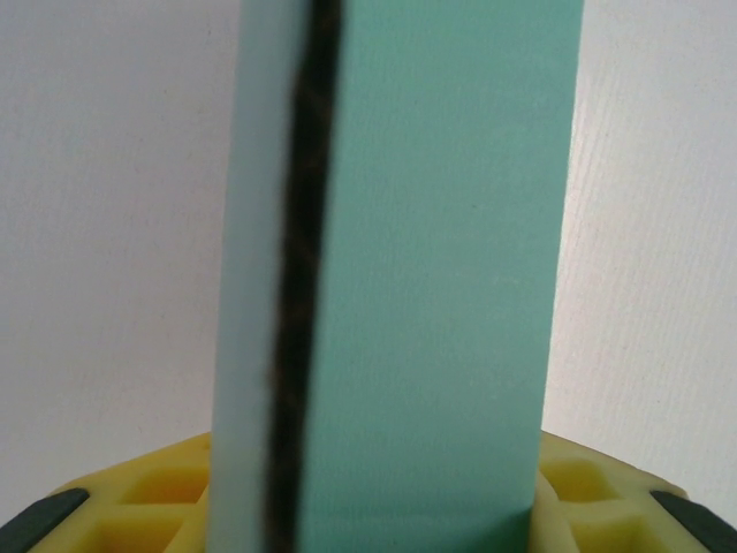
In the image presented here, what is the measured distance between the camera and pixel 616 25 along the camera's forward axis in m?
0.174

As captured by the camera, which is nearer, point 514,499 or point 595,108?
point 514,499

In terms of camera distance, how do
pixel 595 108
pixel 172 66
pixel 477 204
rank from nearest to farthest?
pixel 477 204 → pixel 172 66 → pixel 595 108

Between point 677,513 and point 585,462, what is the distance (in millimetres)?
15

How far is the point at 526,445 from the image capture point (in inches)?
2.47

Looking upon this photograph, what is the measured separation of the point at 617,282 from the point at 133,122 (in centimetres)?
19.1

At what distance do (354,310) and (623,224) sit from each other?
164 mm

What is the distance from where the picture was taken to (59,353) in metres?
0.152

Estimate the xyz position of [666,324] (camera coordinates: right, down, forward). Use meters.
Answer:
(0.126, 0.020, 0.186)

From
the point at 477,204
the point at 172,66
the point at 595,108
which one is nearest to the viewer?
the point at 477,204

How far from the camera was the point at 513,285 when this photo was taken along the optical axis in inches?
2.37

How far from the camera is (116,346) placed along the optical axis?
0.155m

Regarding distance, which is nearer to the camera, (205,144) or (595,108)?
(205,144)

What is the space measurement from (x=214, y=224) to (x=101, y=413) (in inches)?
3.01

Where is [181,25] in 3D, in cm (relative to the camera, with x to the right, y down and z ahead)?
(-6.2, -8.5, 15.1)

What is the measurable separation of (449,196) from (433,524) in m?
0.045

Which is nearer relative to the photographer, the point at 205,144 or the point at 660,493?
the point at 660,493

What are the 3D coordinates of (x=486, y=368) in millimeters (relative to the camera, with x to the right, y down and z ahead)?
(16, 12, 61)

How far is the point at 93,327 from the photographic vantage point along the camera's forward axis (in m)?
0.154

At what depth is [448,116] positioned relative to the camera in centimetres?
5.6

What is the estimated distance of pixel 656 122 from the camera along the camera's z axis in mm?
180

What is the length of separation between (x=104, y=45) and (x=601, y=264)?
0.198 metres

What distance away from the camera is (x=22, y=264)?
149mm
